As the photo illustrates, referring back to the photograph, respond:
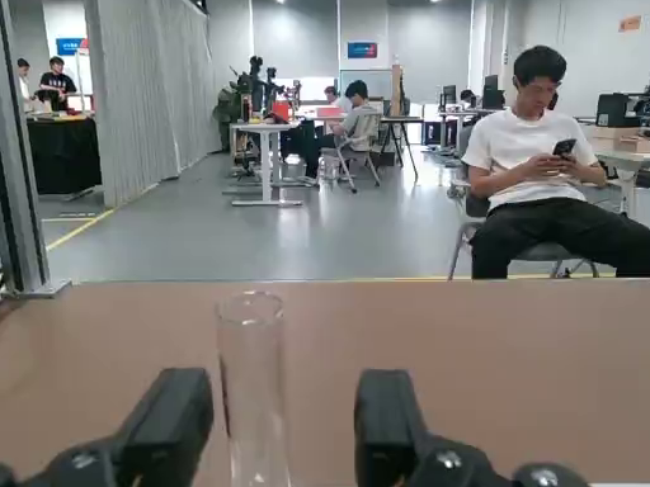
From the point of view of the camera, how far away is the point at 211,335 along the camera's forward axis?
0.50m

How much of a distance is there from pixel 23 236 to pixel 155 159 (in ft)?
17.22

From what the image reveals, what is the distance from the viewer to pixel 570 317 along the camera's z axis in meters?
0.53

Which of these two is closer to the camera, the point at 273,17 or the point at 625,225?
the point at 625,225

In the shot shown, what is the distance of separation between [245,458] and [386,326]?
38.5 centimetres

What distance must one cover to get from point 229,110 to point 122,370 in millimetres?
6932

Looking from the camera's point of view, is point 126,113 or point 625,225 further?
point 126,113

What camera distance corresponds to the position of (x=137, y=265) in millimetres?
3070

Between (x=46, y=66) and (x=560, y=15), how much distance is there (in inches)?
255.54

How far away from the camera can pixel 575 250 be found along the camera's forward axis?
5.753ft

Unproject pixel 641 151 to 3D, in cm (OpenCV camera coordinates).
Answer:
(133.6, -38.9, 206.7)

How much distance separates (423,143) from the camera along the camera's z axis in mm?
6734

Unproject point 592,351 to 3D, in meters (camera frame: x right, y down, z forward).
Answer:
(0.251, 0.102, 0.464)

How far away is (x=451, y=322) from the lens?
52.3 centimetres

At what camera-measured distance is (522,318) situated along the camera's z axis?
528 mm

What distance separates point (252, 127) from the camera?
4.22m

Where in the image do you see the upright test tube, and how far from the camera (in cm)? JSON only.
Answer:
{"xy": [253, 405], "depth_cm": 13.6}

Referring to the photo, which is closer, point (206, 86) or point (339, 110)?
point (339, 110)
